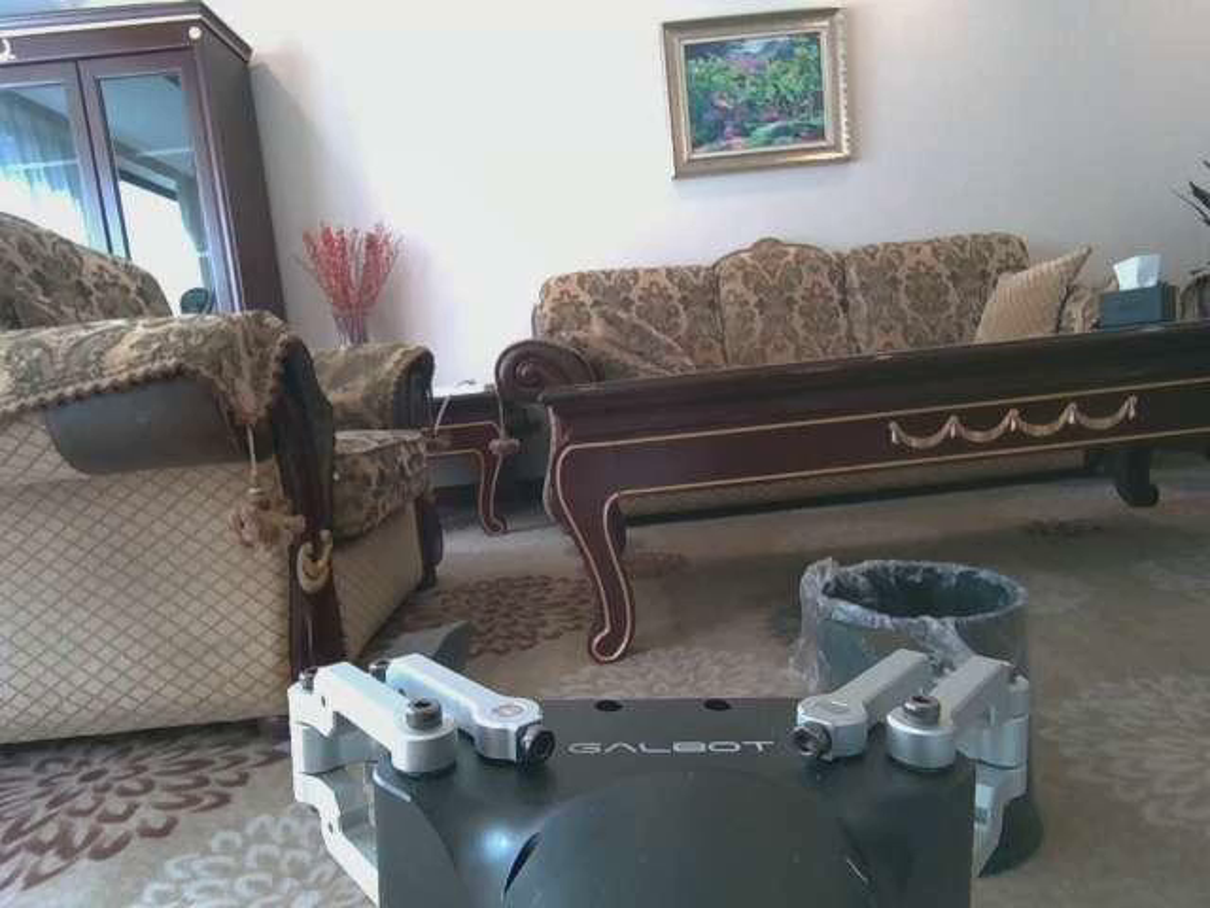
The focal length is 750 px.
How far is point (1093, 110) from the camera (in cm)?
324.8
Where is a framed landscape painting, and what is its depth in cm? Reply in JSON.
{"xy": [755, 91], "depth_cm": 322.1}
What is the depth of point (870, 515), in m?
2.331
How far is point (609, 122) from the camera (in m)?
3.237
